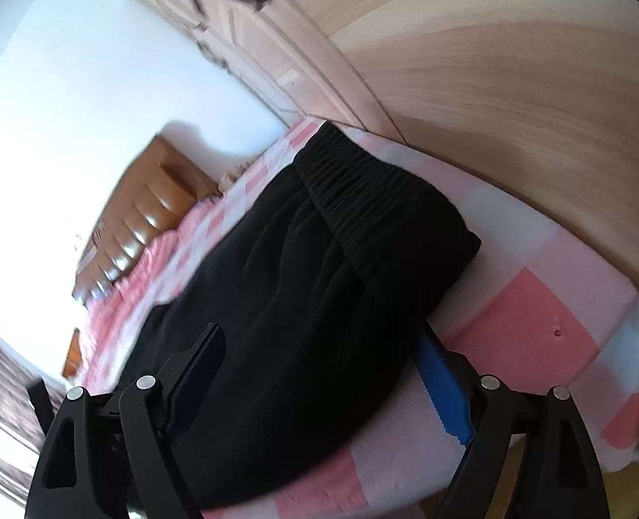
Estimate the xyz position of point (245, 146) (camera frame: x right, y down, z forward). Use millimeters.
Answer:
(-483, -745, 1654)

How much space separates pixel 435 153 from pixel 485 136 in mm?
69

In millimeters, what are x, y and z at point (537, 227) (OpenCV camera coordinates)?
(101, -15, 97)

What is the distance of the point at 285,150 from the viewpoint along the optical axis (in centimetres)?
43.7

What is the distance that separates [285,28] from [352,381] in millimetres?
276

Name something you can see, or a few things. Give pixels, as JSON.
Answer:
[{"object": "pants", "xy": [315, 263]}]

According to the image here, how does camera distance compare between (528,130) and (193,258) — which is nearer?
(528,130)

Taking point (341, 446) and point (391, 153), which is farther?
point (391, 153)

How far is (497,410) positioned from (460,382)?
0.053 feet

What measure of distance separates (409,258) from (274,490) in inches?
5.58

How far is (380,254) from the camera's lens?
0.373 feet

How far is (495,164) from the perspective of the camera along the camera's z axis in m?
0.11

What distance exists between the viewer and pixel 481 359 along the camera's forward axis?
0.09 m

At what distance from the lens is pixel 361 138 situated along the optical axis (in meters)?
0.27

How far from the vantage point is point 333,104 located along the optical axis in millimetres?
293

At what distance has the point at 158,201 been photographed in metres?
1.54

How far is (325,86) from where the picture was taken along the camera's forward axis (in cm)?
25.7

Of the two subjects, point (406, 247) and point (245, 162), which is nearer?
point (406, 247)
